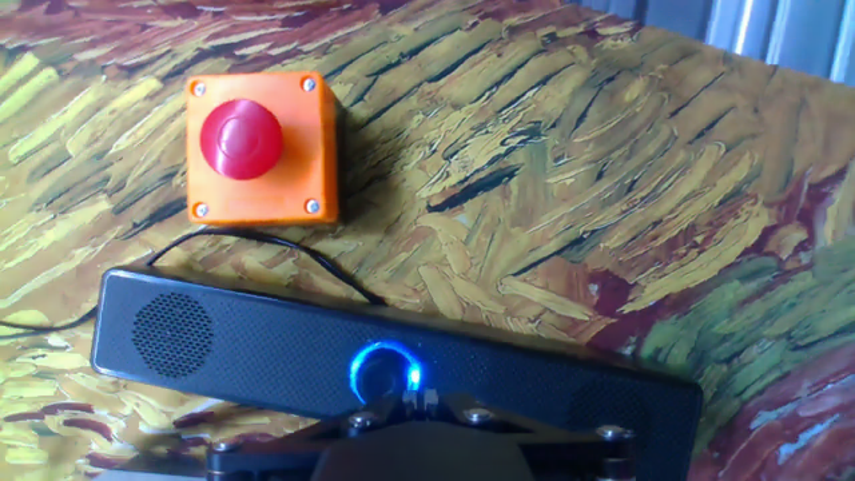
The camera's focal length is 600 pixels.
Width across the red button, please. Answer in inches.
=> 1.6
